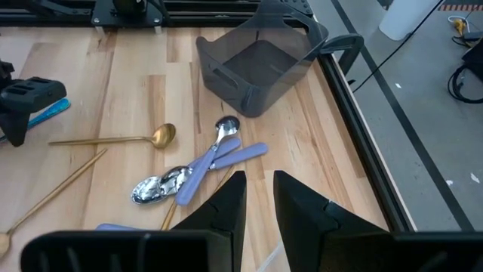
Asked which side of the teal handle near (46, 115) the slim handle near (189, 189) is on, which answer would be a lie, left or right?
Left
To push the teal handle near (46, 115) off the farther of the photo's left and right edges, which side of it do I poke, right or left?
Left
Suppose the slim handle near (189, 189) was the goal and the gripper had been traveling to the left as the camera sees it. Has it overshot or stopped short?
Stopped short
